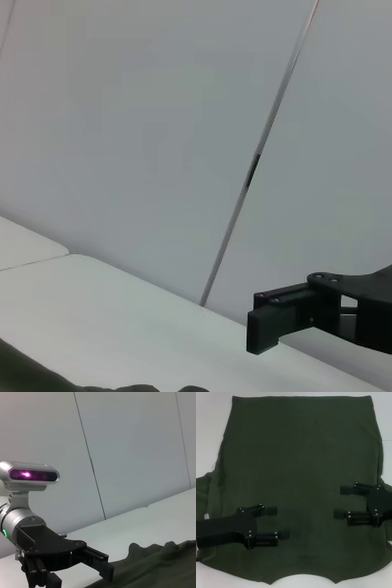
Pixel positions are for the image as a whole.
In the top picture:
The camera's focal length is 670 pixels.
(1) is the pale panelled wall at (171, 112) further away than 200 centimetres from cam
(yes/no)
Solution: no
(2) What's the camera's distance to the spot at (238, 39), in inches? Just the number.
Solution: 33
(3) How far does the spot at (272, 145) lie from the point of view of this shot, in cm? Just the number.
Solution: 83
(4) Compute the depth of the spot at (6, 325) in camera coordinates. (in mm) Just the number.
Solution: 601
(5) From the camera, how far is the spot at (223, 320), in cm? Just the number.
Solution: 83
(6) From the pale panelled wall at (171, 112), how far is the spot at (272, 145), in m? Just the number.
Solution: 0.14
